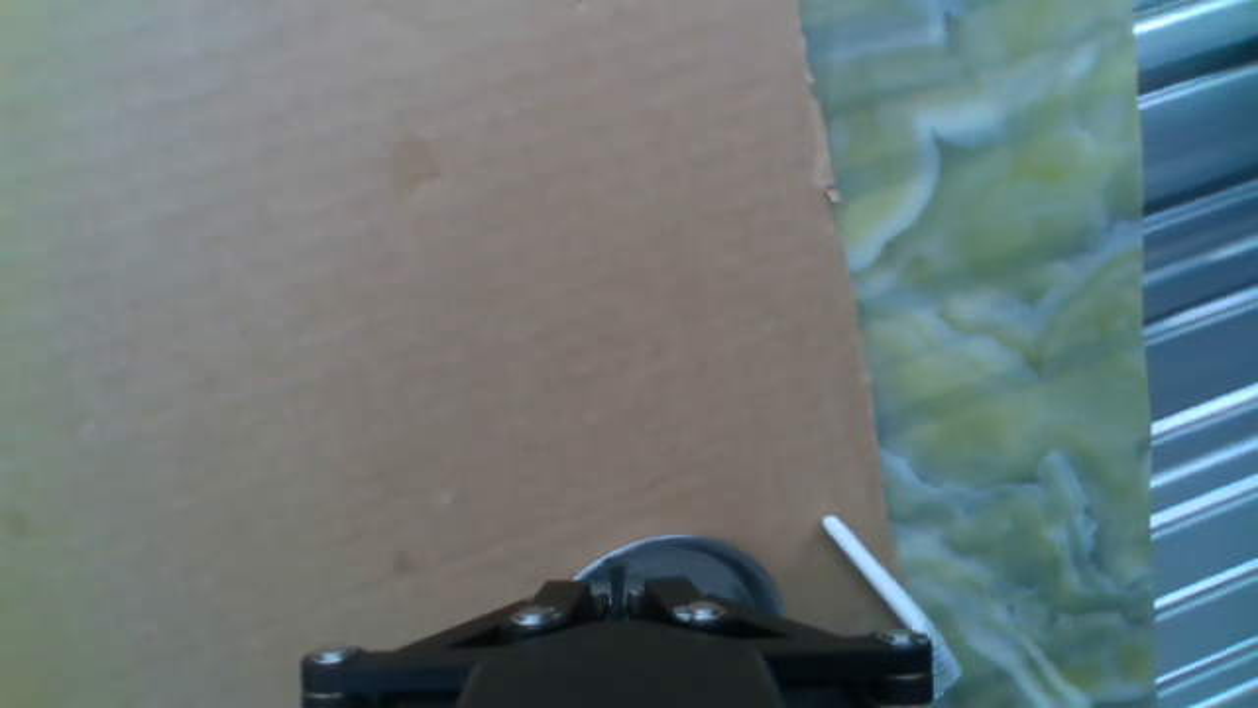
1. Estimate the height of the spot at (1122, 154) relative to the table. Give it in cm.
0.0 cm.
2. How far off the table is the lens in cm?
22.0 cm.
